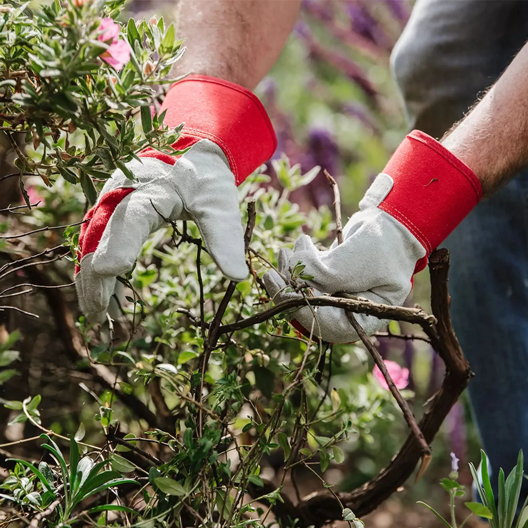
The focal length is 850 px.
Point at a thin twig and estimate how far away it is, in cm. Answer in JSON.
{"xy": [339, 303], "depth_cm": 67.9}
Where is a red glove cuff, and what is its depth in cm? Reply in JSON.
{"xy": [219, 122], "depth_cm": 77.4}
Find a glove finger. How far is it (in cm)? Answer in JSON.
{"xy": [214, 206], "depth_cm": 72.5}
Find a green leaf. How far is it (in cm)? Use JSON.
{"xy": [487, 485], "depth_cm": 68.8}
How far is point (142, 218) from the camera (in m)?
0.687
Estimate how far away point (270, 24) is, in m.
0.987
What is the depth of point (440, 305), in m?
0.771
